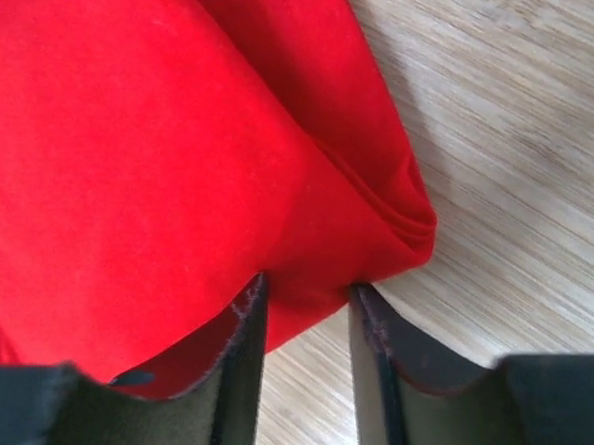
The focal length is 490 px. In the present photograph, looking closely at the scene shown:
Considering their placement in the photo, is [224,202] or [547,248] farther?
[224,202]

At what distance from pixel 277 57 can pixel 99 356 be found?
143 millimetres

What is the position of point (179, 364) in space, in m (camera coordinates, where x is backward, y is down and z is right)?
(-0.084, 0.025, -0.020)

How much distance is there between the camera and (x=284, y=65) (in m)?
0.133

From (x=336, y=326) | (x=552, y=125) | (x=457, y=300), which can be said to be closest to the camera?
(x=552, y=125)

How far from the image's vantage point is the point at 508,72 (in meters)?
0.116

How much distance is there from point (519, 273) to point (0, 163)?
0.621ft

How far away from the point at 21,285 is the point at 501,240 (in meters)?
0.197

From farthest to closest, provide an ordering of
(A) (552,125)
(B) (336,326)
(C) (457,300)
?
1. (B) (336,326)
2. (C) (457,300)
3. (A) (552,125)

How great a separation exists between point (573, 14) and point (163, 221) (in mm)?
130

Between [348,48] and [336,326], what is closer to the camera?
[348,48]

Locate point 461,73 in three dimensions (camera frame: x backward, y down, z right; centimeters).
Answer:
(-12.1, -3.8, 4.2)

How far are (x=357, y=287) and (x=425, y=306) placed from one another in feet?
0.082

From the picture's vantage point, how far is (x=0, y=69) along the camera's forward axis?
0.560 feet

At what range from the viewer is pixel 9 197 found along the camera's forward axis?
0.197m

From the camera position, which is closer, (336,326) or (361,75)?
(361,75)

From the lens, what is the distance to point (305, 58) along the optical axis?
0.130 metres

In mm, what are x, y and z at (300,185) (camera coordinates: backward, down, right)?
(-133, -10, 1)

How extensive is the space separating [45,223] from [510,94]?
0.562ft

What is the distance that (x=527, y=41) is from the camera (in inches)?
4.39

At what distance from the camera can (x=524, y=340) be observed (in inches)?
5.25

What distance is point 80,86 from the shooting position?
15.9 centimetres

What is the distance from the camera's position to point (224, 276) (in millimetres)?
158
